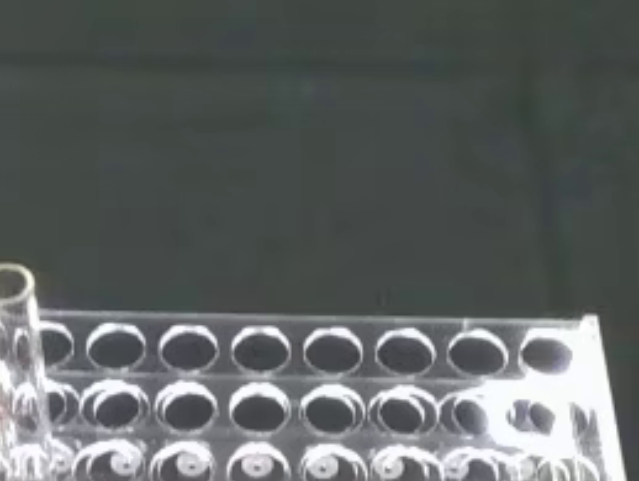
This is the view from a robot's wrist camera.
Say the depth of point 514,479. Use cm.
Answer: The range from the camera to point 514,479 is 51.1 cm.
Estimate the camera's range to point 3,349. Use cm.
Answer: Relative to the camera, point 3,349 sits at a depth of 41.4 cm.
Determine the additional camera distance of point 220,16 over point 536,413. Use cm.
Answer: The depth of point 220,16 minus the depth of point 536,413 comes out to 20.5 cm.
